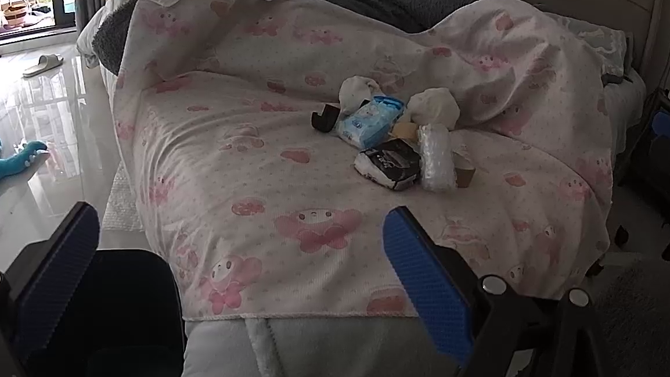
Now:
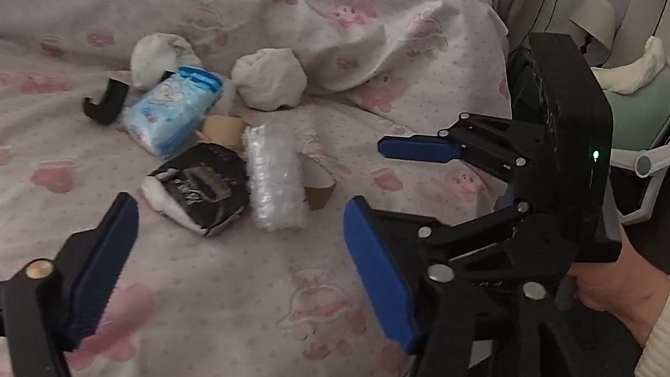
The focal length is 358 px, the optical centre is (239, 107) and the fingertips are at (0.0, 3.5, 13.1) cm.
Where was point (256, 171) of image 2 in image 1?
[425, 150]
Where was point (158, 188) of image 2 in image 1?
[366, 160]
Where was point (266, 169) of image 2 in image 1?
[431, 150]
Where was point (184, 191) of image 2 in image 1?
[382, 161]
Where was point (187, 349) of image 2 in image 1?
[378, 248]
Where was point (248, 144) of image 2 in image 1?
[421, 136]
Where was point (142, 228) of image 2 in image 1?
[354, 184]
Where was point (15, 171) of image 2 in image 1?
[268, 150]
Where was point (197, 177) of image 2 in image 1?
[390, 155]
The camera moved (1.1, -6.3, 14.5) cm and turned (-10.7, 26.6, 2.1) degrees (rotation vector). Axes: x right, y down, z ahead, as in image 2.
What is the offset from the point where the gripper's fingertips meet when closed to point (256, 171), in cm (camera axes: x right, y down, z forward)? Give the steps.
In image 1: (425, 150)
Lens distortion: too large to triangulate
Depth ≈ 21.5 cm
Right of the camera = (x − centre x) × depth / focal length = (256 − 239) × 21.5 / 358 = 1.0 cm
Down from the camera = (y − centre y) × depth / focal length = (171 − 107) × 21.5 / 358 = 3.8 cm
From the fingertips = (right, down, depth) − fingertips = (1.0, 3.8, 21.5) − (0.0, 3.5, 13.1) = (1.0, 0.3, 8.4) cm
Between the fingers? no
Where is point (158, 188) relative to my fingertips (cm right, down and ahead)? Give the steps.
In image 1: (366, 160)
Lens distortion: small
Without the rotation = (366, 160) rotated by (10.7, -26.6, -2.1) degrees = (194, 89)
Disparity in y = 89 − 188 = -99 px
Pixels from centre = 89 − 107 = -18 px
Depth = (focal length × move down − pixels from centre × move ahead) / disparity = (358 × (-6.3) − (-18) × 14.5) / (-99) = (-2255.4 − (-261)) / (-99) = -1994.4 / (-99) = 20.1 cm
Right of the camera ≈ -4.7 cm
Down from the camera ≈ 4.8 cm
From the fingertips = (right, down, depth) − fingertips = (-4.7, 4.8, 20.1) − (0.0, 3.5, 13.1) = (-4.7, 1.3, 7.0) cm
Between the fingers? no
